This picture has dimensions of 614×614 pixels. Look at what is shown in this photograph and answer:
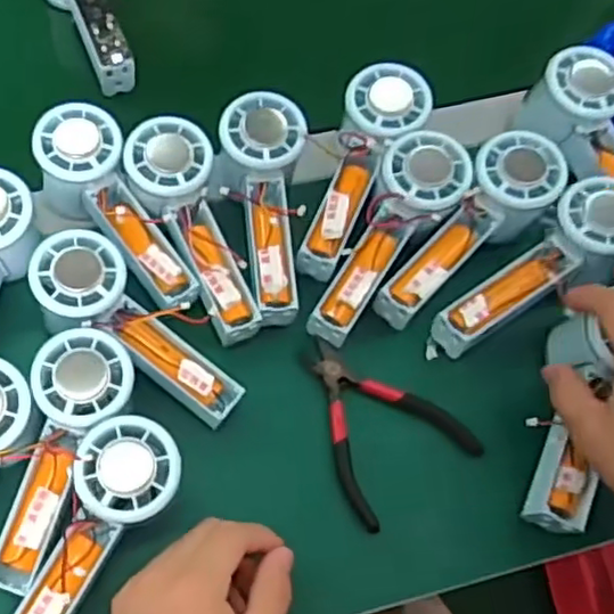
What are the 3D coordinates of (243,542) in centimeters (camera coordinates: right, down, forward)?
(-3.4, 12.5, 36.9)

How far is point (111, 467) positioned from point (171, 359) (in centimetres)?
8.6

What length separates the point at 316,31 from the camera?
44.88 inches

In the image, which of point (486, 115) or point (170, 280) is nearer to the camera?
point (170, 280)

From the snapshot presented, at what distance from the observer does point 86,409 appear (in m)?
0.387

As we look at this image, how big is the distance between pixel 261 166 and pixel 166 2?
0.804m

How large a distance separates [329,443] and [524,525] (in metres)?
0.125

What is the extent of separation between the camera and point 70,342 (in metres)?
0.398

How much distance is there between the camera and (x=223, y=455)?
44.8 cm

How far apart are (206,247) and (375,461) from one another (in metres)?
0.175

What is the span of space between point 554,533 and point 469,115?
344 mm

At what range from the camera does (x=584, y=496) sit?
17.29 inches

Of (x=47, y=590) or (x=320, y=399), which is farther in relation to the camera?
(x=320, y=399)

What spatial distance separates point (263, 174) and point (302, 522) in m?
0.230

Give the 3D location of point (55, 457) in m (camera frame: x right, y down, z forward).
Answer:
(-0.145, 0.087, 0.391)

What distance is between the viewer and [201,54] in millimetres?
1198

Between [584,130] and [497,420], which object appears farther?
[584,130]

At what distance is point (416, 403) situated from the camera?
18.99 inches

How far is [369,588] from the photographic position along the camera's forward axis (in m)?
0.426

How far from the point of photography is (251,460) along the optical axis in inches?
17.69

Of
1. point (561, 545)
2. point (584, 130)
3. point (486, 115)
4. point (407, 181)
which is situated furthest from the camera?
point (486, 115)

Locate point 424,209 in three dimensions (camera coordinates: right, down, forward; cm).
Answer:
(7.0, -5.9, 48.7)

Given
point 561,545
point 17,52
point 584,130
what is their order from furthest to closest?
point 17,52, point 584,130, point 561,545
